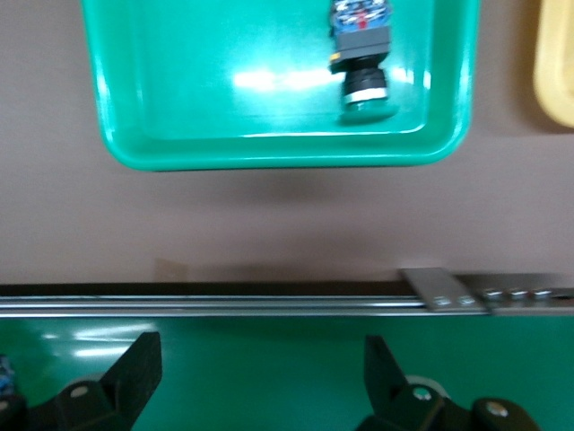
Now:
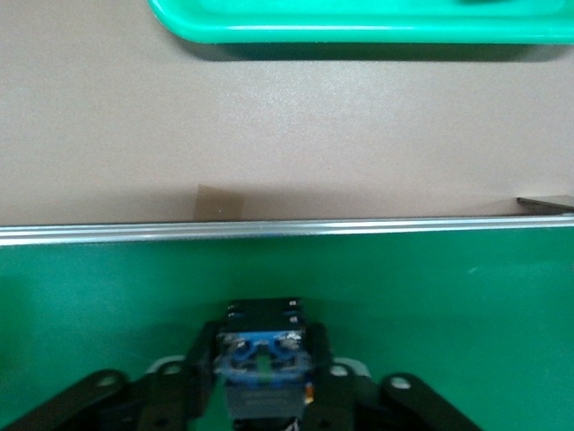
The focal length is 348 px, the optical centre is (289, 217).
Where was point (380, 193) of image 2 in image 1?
[292, 265]
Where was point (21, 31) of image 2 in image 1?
[22, 154]
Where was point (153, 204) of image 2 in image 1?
[123, 273]
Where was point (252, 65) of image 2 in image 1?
[188, 174]
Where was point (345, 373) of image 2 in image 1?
on the gripper
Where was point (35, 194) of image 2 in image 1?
[38, 265]
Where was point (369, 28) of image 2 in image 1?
[265, 159]
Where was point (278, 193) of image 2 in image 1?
[214, 265]
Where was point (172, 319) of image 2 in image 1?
hidden
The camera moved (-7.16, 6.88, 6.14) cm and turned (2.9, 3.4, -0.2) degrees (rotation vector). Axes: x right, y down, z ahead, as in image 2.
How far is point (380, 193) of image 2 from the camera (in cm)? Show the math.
Same point in image 1: (292, 265)
Lens distortion: small
Corrected for the turn = (292, 265) rotated by (-2.9, -3.4, 0.2) degrees = (271, 283)
Shift in x = 271 − 380 = -109 px
Pixels from centre = 271 − 289 = -18 px
Depth = (focal length × move right − pixels from centre × move ahead) / shift = (348 × (-7.16) − (-18) × 6.14) / (-109) = (-2491.68 − (-110.52)) / (-109) = -2381.16 / (-109) = 21.8 cm
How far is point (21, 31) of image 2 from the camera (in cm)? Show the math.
Same point in image 1: (22, 154)
Lens distortion: small
Corrected for the turn = (22, 154) rotated by (-2.9, -3.4, 0.2) degrees = (-10, 168)
Shift in y = 168 − 31 = 137 px
Pixels from centre = 168 − 217 = -49 px
Depth = (focal length × move down − pixels from centre × move ahead) / shift = (348 × 6.88 − (-49) × 6.14) / 137 = (2394.24 − (-300.86)) / 137 = 2695.1 / 137 = 19.7 cm
